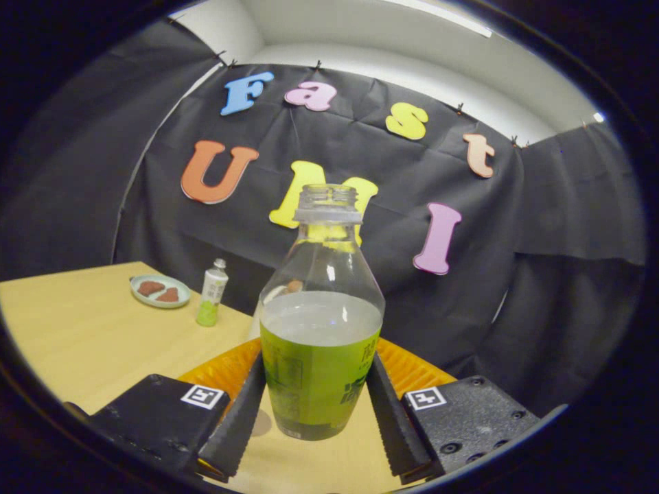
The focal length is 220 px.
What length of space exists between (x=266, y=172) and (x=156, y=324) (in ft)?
2.284

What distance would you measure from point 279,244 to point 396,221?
0.436 meters

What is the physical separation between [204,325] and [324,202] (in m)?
0.593

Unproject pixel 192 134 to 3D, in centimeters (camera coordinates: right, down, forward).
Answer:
(-62.2, -60.2, 73.9)

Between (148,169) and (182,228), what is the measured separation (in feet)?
1.348

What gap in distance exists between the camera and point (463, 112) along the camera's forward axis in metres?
0.819

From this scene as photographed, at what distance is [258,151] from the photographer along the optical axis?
0.772 meters

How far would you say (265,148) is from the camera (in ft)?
2.545

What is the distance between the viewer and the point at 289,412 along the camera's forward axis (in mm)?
92

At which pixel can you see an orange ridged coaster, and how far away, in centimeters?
(222, 370), 8.6 centimeters

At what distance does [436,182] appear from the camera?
80.5 cm

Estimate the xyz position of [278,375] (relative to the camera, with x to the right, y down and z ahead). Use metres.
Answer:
(-0.025, 0.073, 0.090)

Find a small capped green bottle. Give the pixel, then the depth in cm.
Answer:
(211, 293), 49.5 cm

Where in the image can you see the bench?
(102, 329)

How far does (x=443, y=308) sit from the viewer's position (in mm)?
774

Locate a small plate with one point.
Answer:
[160, 291]

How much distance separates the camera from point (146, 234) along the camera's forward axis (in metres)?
0.712

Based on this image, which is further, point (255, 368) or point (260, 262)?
point (260, 262)

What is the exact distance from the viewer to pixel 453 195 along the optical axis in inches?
31.62

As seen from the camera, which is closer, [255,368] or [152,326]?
[255,368]
